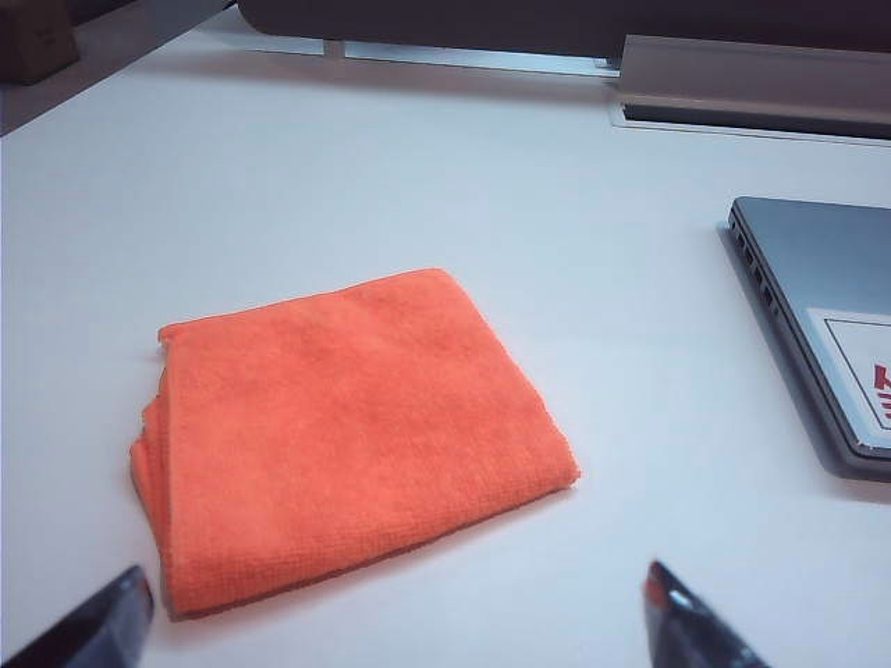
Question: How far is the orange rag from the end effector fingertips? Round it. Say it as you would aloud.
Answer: Seventeen centimetres.

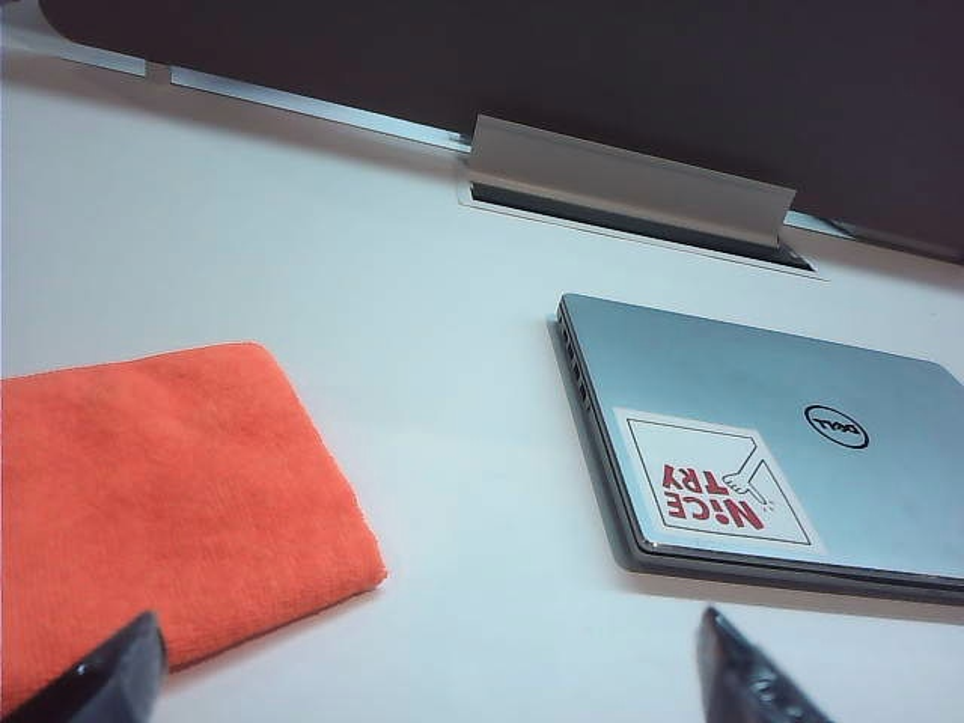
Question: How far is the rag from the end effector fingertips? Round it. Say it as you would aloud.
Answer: Twenty-one centimetres.

